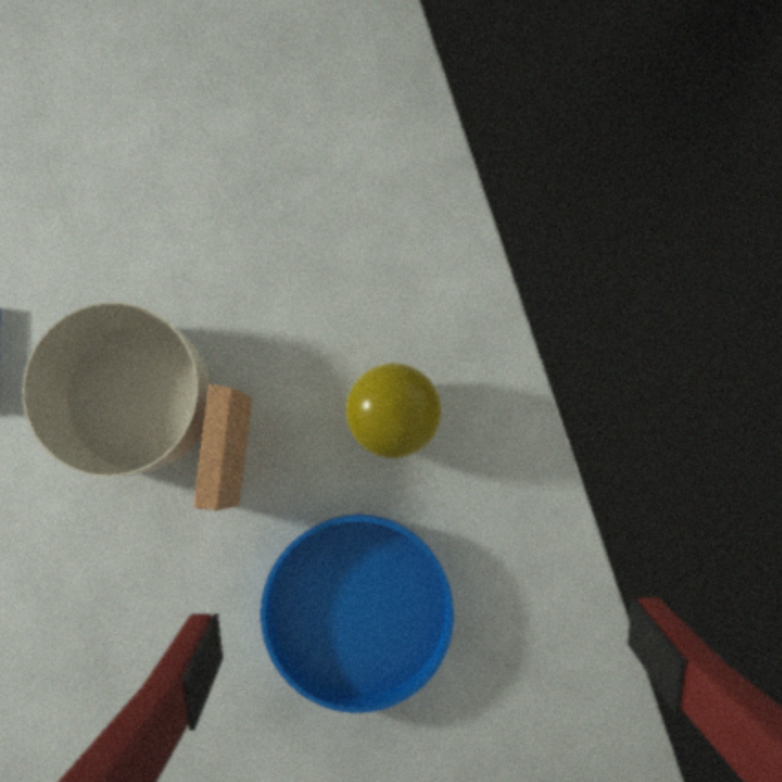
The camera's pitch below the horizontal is 82 degrees.
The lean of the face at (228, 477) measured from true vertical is 2 degrees.
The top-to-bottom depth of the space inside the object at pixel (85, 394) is 40 mm.
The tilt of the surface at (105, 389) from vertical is 90 degrees.
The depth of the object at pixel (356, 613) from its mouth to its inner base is 18 mm.
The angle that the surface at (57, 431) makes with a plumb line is 5 degrees.
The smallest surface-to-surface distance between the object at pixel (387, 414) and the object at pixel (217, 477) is 63 mm.
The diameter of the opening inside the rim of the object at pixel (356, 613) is 109 mm.
